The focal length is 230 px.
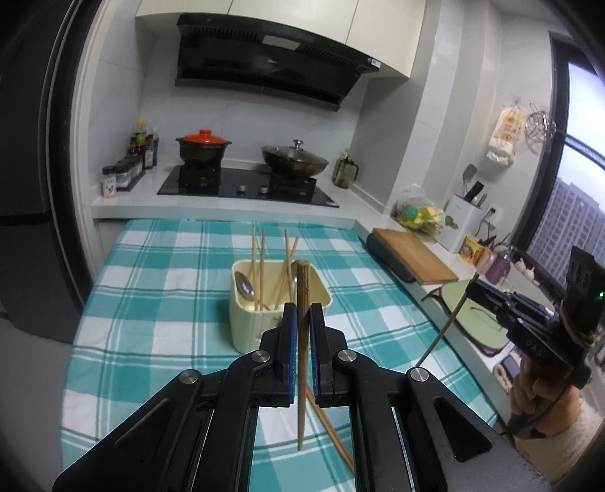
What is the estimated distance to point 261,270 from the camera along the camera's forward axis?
434 millimetres

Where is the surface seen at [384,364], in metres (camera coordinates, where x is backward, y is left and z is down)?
(-0.429, -0.178, 0.241)

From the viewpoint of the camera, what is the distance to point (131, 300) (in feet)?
1.300

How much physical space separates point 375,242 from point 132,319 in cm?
76.2

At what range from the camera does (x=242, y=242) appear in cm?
69.3

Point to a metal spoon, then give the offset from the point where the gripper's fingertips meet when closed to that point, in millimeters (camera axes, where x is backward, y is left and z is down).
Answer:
(244,286), offset (-284, 102, 30)

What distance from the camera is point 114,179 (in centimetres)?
59.7

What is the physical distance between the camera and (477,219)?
0.841 meters

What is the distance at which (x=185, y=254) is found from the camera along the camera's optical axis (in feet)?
1.883

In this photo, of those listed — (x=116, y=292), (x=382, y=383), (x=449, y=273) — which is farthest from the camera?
(x=449, y=273)

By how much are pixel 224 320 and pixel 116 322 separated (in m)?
0.232

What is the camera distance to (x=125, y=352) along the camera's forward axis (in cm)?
29.8

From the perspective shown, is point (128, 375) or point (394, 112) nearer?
point (128, 375)

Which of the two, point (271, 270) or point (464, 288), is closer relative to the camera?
point (271, 270)

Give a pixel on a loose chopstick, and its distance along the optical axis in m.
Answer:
[331,430], 0.290 m

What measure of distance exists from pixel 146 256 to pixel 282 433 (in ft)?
1.715

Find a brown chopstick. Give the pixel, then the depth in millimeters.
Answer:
[303, 280], 136 millimeters

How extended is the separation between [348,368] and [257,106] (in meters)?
1.293

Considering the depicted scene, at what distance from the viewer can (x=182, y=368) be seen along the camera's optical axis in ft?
1.057

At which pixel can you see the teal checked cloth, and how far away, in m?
(159,288), 0.453 m

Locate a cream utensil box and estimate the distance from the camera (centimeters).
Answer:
(250, 326), 33.9 centimeters

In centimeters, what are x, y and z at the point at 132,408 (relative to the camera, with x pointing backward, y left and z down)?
(-22.4, 25.8, 24.3)

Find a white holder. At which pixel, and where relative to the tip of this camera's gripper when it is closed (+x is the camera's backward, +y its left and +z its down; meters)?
[463, 220], offset (-0.717, -0.724, -0.170)
